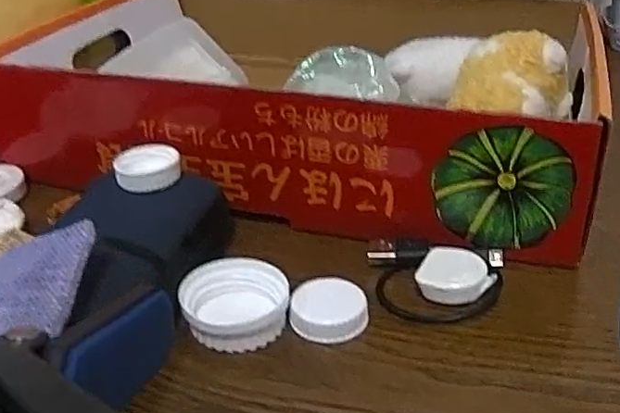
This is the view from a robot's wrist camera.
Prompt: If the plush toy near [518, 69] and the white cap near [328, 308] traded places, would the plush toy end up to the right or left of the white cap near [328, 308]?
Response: Left

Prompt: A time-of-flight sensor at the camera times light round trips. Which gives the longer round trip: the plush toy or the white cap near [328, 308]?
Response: The plush toy

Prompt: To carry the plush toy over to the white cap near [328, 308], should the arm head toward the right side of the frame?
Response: No

